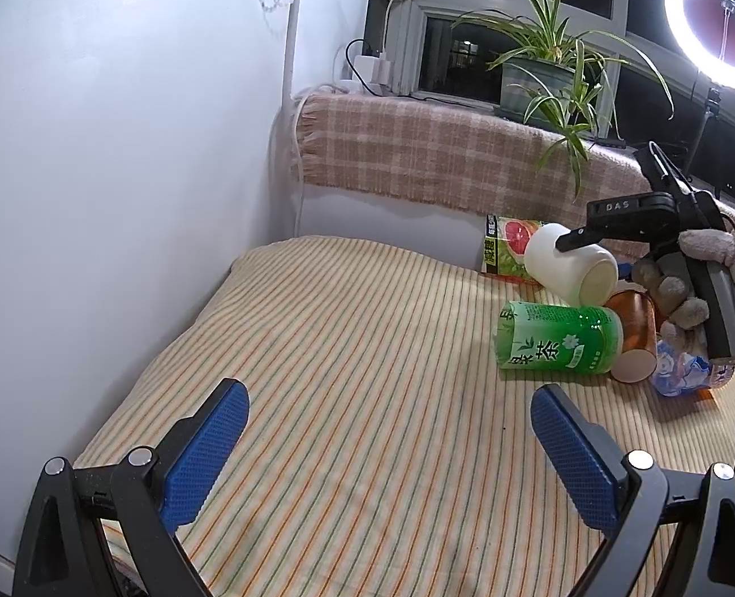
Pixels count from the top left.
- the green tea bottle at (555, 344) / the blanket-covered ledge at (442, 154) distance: 274 millimetres
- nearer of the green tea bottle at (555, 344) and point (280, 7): the green tea bottle at (555, 344)
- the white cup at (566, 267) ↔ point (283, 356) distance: 274 millimetres
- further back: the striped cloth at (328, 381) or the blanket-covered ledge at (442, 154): the blanket-covered ledge
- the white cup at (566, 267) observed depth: 301 millimetres
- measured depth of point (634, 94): 748 millimetres
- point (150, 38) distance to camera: 189 millimetres
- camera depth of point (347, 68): 541 millimetres
